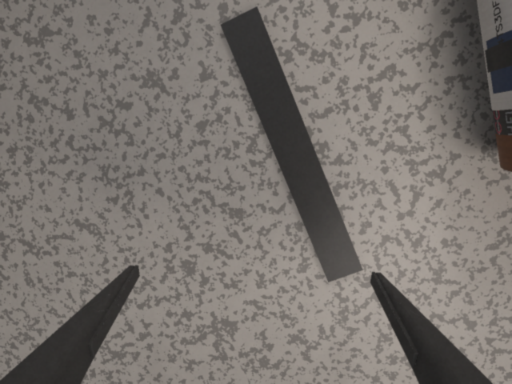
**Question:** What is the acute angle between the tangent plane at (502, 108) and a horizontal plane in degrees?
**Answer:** 85°.

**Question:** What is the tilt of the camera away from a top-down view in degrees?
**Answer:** 11°.

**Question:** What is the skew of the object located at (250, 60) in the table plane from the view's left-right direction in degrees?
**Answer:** 67°.

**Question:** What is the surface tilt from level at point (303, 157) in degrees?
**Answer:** 0°.

